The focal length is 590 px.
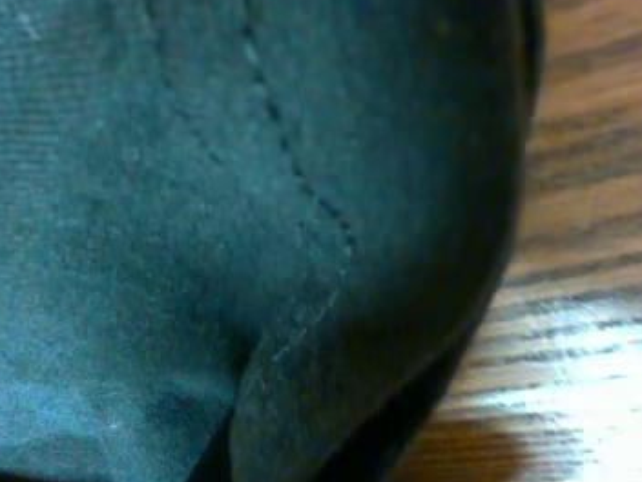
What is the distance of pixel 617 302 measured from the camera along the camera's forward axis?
0.076m

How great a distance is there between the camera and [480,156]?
0.069 meters

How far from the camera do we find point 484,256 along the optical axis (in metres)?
0.076

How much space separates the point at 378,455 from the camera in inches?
2.97

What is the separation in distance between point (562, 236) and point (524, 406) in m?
0.029

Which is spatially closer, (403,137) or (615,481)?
(403,137)

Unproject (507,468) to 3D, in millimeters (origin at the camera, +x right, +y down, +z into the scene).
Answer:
(29, 36, 97)

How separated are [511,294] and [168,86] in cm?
5.1

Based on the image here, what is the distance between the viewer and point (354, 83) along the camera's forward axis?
6.7 cm

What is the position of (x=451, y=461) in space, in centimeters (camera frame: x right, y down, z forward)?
(2.1, 3.5, 9.9)

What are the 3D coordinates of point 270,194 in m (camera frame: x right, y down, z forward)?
(-0.007, -0.006, 0.078)

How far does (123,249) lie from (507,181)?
0.056 metres

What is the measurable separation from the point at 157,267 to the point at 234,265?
0.013 meters

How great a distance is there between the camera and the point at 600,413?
0.283ft

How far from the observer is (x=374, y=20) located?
2.48 inches

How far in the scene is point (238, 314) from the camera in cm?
9.1

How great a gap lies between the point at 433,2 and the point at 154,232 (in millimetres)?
50

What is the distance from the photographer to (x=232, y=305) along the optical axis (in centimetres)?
9.1

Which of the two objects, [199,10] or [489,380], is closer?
[199,10]
